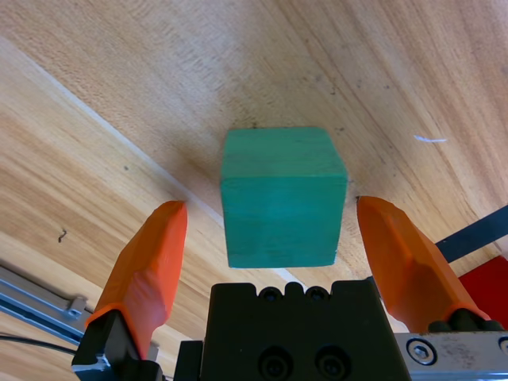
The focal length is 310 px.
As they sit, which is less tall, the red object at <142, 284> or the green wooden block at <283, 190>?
The green wooden block
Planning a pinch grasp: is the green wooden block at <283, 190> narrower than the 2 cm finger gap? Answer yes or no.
No
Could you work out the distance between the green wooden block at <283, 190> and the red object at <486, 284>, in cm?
14.5 cm
